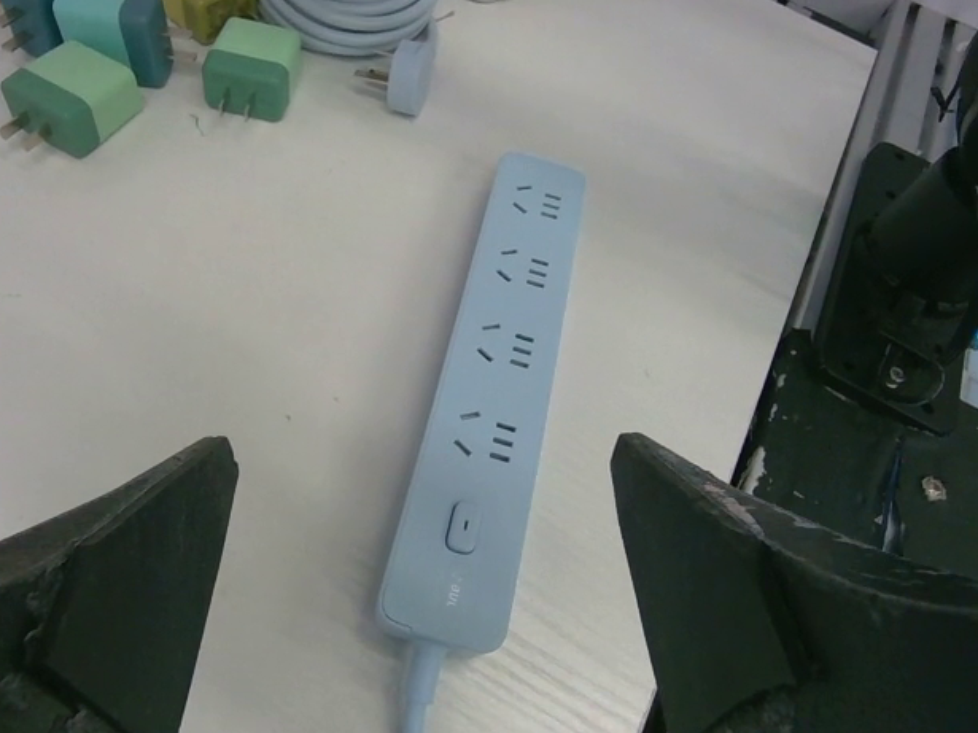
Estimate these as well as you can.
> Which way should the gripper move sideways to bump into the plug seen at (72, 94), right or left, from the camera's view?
Left.
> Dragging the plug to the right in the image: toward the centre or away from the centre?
Toward the centre.
